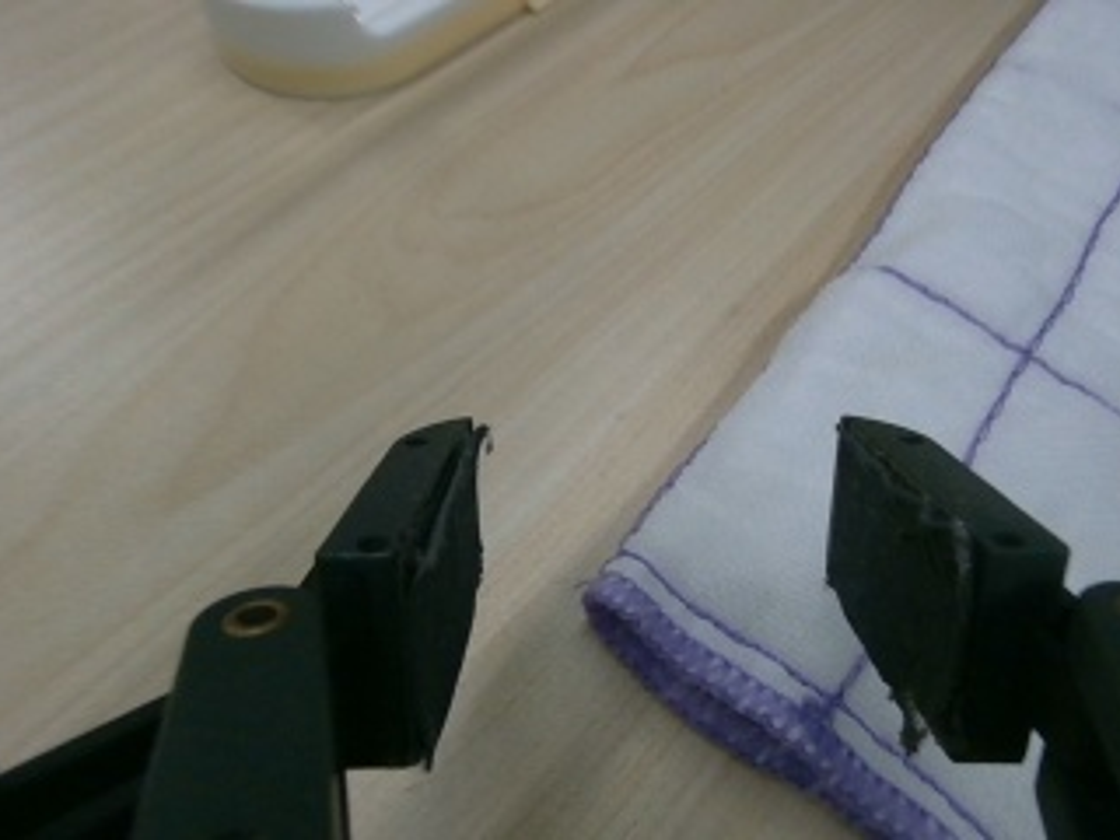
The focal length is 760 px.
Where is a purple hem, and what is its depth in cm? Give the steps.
Position in the image: (771, 726)
Edge pixels: (739, 757), (778, 695)
Span in the image = sqrt((778 - 739)**2 + (757 - 695)**2) = 73 px
Physical span ~ 1.2 cm
Distance = focal length * physical span / span in the image = 760 * 1.2 / 73 = 12.5 cm
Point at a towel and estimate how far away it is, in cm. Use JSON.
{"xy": [1079, 313], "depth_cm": 17.0}
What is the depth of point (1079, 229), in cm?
18.0
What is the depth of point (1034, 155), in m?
0.188
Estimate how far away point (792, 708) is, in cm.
12.0
